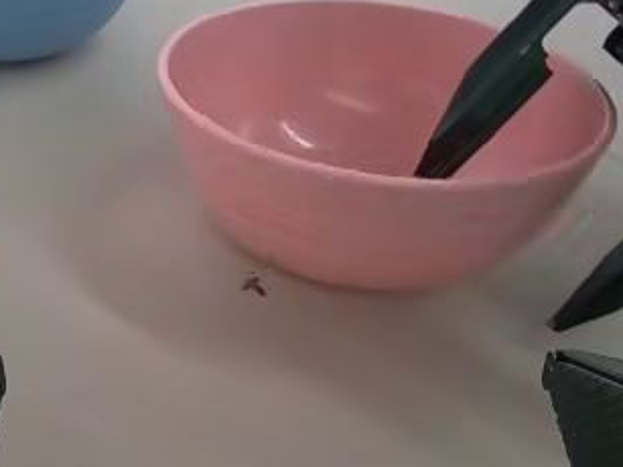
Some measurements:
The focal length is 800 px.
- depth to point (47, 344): 212 millimetres
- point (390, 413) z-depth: 214 millimetres
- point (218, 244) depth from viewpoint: 260 millimetres
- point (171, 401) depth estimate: 204 millimetres
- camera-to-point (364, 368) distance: 226 millimetres
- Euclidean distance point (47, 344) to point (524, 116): 166 millimetres
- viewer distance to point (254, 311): 237 millimetres
